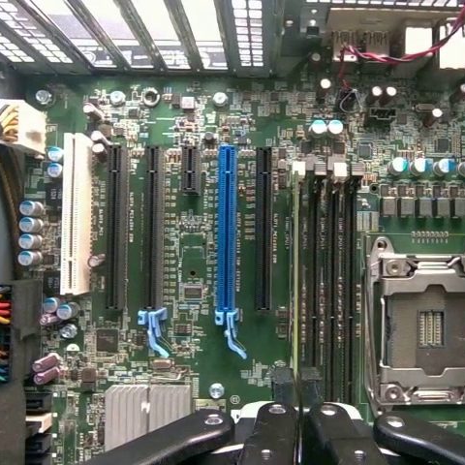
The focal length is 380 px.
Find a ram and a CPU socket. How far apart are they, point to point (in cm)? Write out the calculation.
Ram: at (295, 271), depth ≈ 21.7 cm
CPU socket: at (430, 325), depth ≈ 21.8 cm
Offset in the image plane ≈ 8.3 cm
Depth offset = 21.8 - 21.7 = 0.1 cm
Total distance = √(offset in the image plane² + depth offset²) = √(8.3² + 0.1²) = 8.3 cm
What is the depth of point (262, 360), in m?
0.22
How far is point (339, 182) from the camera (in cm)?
20.8
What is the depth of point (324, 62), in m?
0.22
